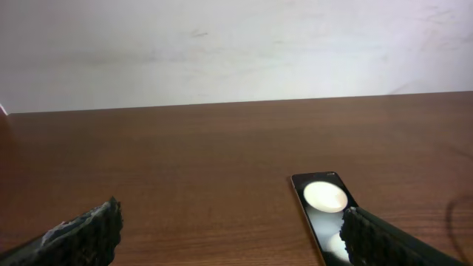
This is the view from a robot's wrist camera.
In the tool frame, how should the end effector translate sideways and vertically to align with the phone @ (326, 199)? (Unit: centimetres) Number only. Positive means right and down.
[12.0, 14.8]
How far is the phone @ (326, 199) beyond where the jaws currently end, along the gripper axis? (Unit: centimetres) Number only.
17.9
